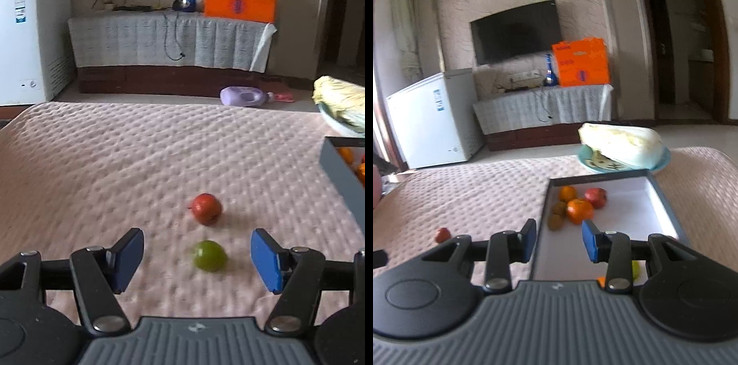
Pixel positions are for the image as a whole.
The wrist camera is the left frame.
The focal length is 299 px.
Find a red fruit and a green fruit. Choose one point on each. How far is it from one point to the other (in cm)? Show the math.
Red fruit: pixel (206, 208), depth ≈ 29.2 cm
Green fruit: pixel (209, 254), depth ≈ 24.6 cm
Difference in the image plane ≈ 3.3 cm
Depth difference = 29.2 − 24.6 = 4.6 cm
Total distance = √(difference in the image plane² + depth difference²) = √(3.3² + 4.6²) = 5.7 cm
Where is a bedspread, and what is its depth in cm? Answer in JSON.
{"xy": [119, 162], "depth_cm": 38.4}
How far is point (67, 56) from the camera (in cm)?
181.7
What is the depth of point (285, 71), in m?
2.133
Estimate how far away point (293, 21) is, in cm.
191.2
